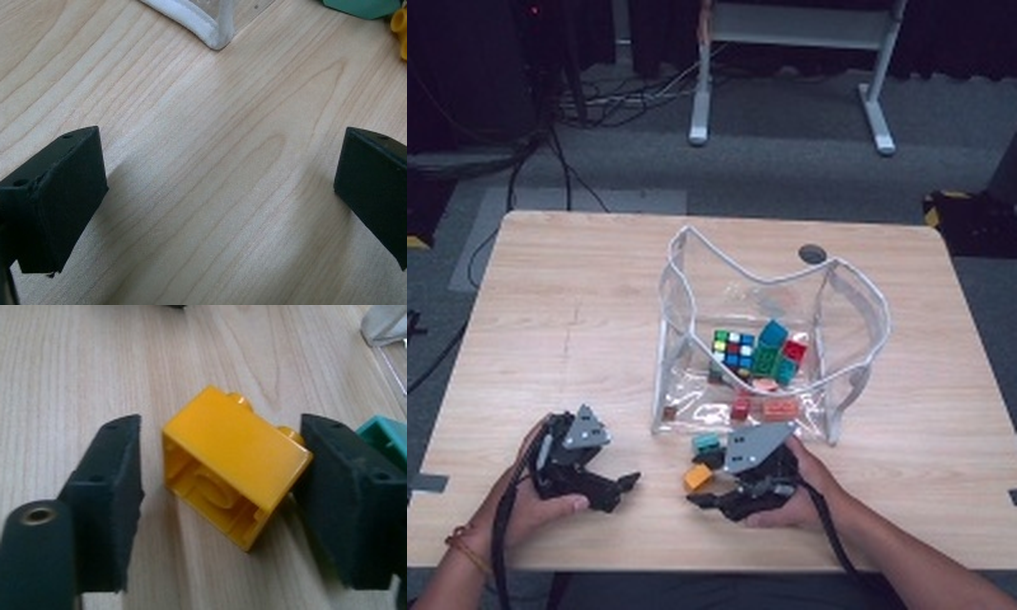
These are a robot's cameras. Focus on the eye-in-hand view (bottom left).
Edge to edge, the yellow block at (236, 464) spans 29 mm.
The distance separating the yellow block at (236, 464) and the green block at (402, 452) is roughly 44 mm.
